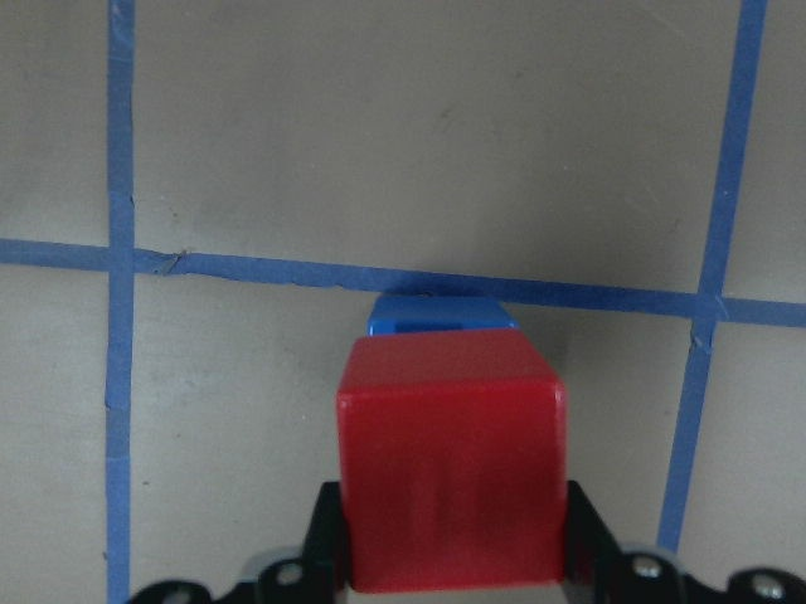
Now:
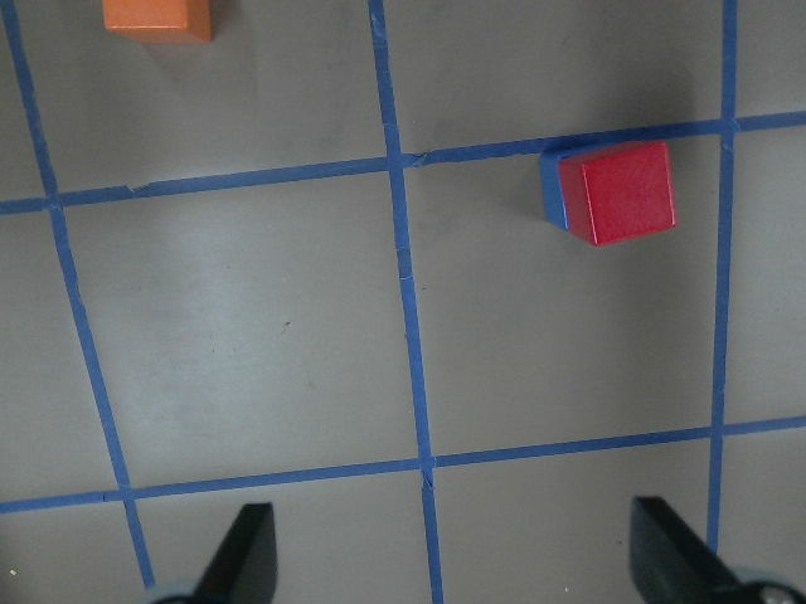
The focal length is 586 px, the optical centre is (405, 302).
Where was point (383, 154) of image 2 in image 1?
[102, 242]
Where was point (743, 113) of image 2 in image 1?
[737, 292]
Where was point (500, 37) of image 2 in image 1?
[333, 83]
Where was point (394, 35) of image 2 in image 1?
[147, 45]
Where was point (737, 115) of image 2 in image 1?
[726, 292]
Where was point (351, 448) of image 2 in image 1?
out of view
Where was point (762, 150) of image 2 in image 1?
[761, 359]
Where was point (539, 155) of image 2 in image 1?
[375, 296]
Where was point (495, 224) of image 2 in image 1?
[284, 397]
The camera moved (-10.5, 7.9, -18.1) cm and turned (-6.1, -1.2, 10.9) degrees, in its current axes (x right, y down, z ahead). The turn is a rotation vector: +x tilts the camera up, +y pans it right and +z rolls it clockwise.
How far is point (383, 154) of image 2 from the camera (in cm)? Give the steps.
In image 1: (102, 242)
Lens distortion: small
Corrected for the turn = (102, 242) rotated by (6.1, 1.2, -10.9) degrees = (102, 237)
Shift in x = 102 − 383 = -281 px
Pixels from centre = 102 − 405 = -303 px
Depth = (focal length × move right − pixels from centre × move ahead) ÷ shift = (586 × (-10.5) − (-303) × (-18.1)) ÷ (-281) = (-6153 − 5484.3) ÷ (-281) = -11637.3 ÷ (-281) = 41.4 cm
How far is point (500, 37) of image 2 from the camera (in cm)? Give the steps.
In image 1: (333, 83)
Lens distortion: small
Corrected for the turn = (333, 83) rotated by (6.1, 1.2, -10.9) degrees = (294, 27)
Shift in x = 294 − 500 = -206 px
Pixels from centre = 294 − 405 = -111 px
Depth = (focal length × move right − pixels from centre × move ahead) ÷ shift = (586 × (-10.5) − (-111) × (-18.1)) ÷ (-206) = (-6153 − 2009.1) ÷ (-206) = -8162.1 ÷ (-206) = 39.6 cm
